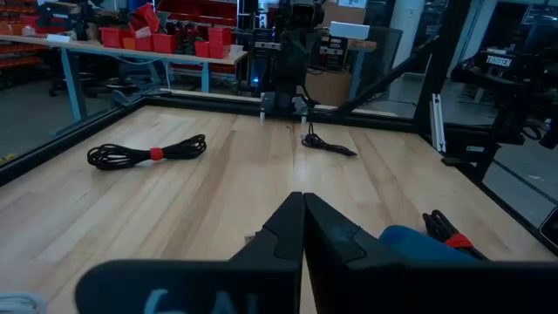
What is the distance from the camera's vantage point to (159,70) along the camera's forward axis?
3341 millimetres

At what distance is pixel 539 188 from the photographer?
100.99 inches

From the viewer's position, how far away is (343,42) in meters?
0.566

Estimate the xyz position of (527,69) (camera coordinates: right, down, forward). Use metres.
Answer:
(0.606, -0.222, 0.686)

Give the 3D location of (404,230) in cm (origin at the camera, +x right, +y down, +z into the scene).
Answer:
(11.6, 6.7, 26.5)

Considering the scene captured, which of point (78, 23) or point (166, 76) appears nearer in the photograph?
point (78, 23)

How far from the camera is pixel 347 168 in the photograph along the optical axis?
0.523 m

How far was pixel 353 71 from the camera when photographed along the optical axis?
234.1 cm

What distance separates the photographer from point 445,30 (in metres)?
0.651

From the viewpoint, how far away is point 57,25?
7.672 feet

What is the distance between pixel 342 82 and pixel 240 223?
221.1 cm

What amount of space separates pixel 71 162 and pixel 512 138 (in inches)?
39.93

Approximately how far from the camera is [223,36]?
2181mm

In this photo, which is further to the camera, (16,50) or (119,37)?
(16,50)

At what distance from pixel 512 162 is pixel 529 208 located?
1.062m

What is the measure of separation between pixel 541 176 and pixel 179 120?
3582mm

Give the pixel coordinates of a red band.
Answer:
[154,153]

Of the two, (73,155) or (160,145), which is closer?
(73,155)
